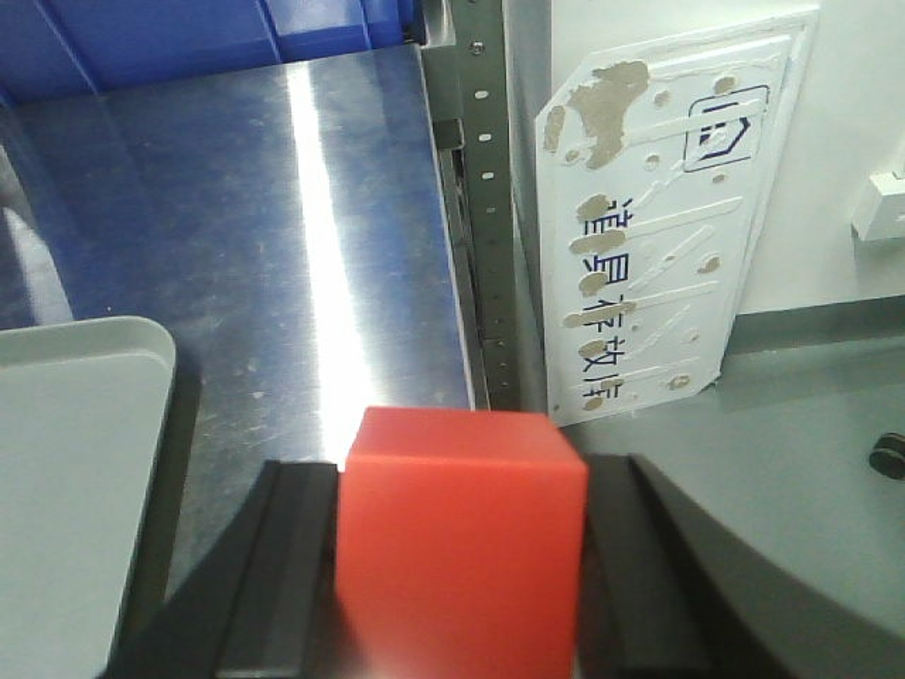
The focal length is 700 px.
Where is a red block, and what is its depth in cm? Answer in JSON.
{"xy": [463, 502], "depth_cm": 9.3}
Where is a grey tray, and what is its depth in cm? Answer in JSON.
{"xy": [82, 385], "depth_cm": 33.1}
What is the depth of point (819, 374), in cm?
117.9
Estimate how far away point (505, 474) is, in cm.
9.3
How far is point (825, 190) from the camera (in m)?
0.946
